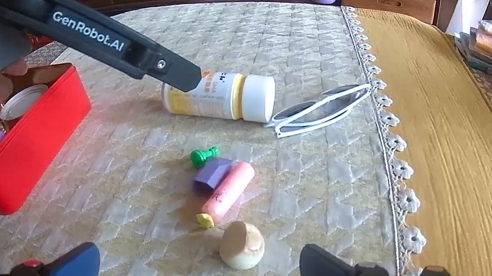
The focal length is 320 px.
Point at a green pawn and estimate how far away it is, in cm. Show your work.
Pixel: (204, 155)
Edges: (190, 162), (218, 148)
Apparent size = sqrt((218 - 190)**2 + (162 - 148)**2) = 31 px
True size ~ 2.7 cm
Depth = focal length * true size / apparent size = 320 * 2.7 / 31 = 27.9 cm
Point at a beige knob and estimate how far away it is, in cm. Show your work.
Pixel: (242, 246)
Edges: (233, 268), (251, 224)
Apparent size = sqrt((251 - 233)**2 + (268 - 224)**2) = 48 px
True size ~ 3.0 cm
Depth = focal length * true size / apparent size = 320 * 3.0 / 48 = 20.0 cm
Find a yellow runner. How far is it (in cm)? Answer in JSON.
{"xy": [462, 159], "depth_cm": 22.7}
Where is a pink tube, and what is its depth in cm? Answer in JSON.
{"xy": [227, 195], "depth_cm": 22.9}
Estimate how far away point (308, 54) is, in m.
0.384
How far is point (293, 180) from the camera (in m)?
0.246
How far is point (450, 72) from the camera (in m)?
0.325
